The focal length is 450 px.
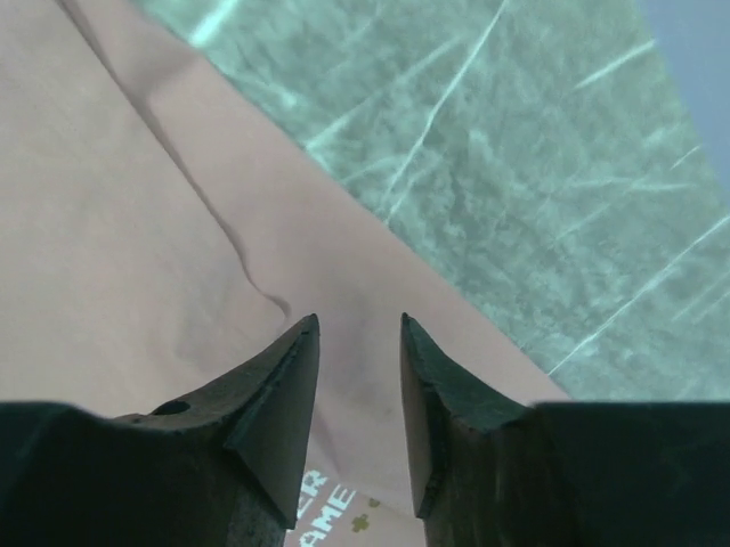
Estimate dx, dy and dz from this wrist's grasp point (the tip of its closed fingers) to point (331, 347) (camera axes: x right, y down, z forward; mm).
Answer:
(-15, 17, 62)

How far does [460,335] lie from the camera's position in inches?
9.73

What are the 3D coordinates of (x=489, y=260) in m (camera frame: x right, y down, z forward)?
(0.063, -0.006, 0.246)

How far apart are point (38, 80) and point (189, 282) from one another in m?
0.08

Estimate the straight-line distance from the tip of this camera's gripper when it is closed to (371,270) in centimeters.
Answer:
6.8

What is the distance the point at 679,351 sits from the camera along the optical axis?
13.22 inches

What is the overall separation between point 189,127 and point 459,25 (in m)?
0.13

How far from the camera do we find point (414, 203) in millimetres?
221

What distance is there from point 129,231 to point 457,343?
0.555ft

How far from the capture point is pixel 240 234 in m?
0.18

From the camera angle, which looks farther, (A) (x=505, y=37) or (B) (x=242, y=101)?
(A) (x=505, y=37)

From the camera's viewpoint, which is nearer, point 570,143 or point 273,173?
point 273,173

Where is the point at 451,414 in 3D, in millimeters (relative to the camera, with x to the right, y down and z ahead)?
(12, 23, 71)

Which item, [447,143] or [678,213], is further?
[678,213]

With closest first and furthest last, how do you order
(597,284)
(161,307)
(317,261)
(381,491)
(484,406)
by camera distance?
1. (484,406)
2. (161,307)
3. (317,261)
4. (381,491)
5. (597,284)

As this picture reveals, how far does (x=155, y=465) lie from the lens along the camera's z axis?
0.05m

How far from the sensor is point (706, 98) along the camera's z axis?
10.86 inches

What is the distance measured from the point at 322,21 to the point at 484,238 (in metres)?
0.13

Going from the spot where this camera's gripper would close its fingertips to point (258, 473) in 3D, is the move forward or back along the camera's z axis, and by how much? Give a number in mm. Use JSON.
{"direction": "back", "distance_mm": 69}

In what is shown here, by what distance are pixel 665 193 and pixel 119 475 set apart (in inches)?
13.26

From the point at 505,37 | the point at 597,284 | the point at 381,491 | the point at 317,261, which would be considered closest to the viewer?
the point at 317,261

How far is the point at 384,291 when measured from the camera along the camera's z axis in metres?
0.22

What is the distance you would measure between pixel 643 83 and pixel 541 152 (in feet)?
0.28

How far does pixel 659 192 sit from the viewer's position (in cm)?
28.9

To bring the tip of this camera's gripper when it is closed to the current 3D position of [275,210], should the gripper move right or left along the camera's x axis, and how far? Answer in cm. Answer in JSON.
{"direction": "left", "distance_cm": 3.6}

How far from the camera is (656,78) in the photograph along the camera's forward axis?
26.7cm

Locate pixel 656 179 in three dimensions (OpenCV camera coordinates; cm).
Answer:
(18.2, -5.9, 28.6)
